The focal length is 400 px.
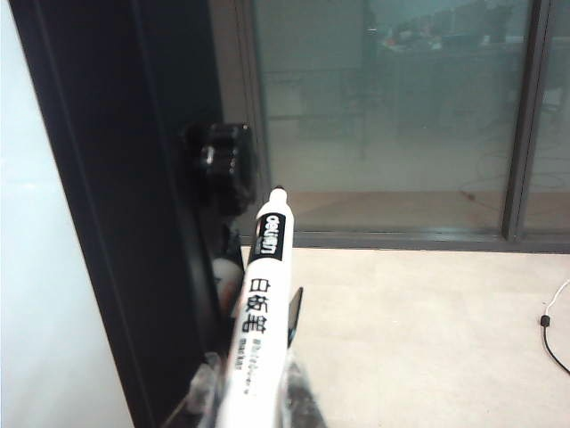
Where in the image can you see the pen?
(258, 313)

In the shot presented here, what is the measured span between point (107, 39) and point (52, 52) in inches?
0.48

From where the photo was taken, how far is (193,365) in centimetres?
11.4

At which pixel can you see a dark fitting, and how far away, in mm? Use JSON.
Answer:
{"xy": [221, 156], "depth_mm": 98}

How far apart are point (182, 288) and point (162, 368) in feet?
0.10

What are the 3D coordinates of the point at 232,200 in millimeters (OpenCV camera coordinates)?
(-15, -3, 105)

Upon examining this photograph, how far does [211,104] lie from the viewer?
10.5 cm

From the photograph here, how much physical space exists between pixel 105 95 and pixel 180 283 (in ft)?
0.16

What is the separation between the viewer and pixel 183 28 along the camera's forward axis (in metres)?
0.09

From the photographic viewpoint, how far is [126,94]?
0.09m

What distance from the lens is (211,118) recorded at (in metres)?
0.10

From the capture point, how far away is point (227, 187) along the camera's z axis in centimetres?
10.1

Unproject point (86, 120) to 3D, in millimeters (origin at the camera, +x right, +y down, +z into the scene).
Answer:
(-44, -20, 88)

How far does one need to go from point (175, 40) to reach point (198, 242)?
0.156 feet

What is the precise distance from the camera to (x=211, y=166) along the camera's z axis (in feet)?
0.32

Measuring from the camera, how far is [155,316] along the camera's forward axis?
10.9 centimetres
